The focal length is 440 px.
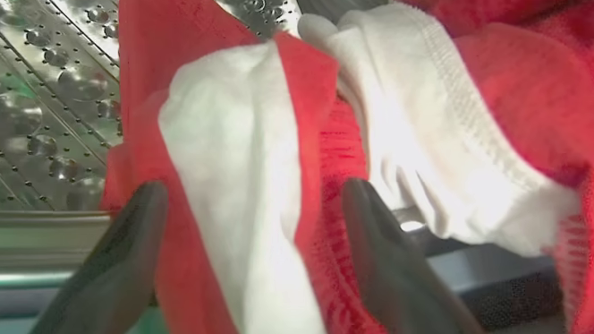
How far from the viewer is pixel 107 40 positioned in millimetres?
279

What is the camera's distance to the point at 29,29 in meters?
0.256

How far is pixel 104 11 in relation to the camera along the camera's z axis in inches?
11.51

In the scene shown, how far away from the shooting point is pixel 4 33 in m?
0.244
